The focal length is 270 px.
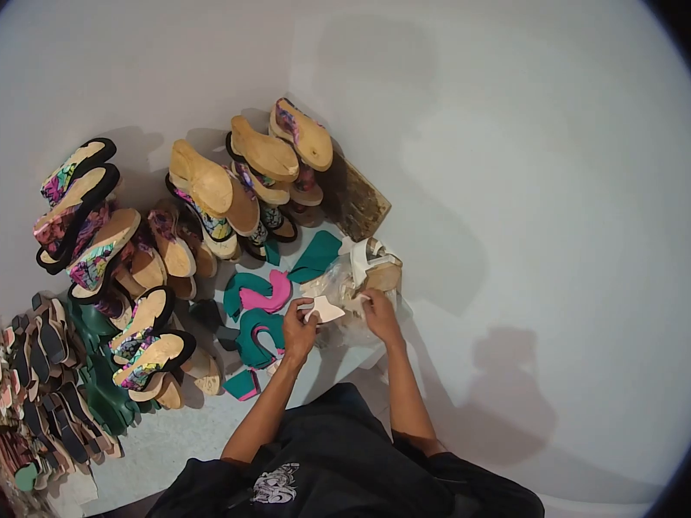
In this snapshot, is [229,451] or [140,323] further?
[140,323]

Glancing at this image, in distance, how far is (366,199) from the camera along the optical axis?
658mm

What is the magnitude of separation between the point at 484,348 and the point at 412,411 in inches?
10.57

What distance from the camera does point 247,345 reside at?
63.3cm

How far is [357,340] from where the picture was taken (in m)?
0.649

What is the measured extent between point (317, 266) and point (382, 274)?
0.615 feet

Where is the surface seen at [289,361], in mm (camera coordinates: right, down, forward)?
(-103, 191, 463)

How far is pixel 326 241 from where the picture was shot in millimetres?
825

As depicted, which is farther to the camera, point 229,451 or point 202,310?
point 202,310

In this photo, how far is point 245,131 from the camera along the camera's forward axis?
512mm

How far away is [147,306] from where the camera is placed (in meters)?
0.439

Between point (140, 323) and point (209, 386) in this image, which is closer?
point (140, 323)

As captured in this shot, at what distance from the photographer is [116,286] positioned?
0.479 metres

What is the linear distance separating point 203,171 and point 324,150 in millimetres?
266

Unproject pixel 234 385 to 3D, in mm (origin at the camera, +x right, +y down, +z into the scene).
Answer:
(-287, 334, 602)

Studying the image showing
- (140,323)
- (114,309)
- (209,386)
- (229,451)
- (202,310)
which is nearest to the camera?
(229,451)

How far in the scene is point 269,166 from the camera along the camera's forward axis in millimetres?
495

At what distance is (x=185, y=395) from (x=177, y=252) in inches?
15.94

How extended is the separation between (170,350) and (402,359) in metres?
0.462

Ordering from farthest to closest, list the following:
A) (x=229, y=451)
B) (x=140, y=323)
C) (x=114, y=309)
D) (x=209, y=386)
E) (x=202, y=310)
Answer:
(x=202, y=310) → (x=209, y=386) → (x=114, y=309) → (x=140, y=323) → (x=229, y=451)

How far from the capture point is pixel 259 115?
62.1cm

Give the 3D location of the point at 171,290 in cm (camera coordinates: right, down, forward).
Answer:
(-36.9, 6.9, 47.7)

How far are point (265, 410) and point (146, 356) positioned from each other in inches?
10.48
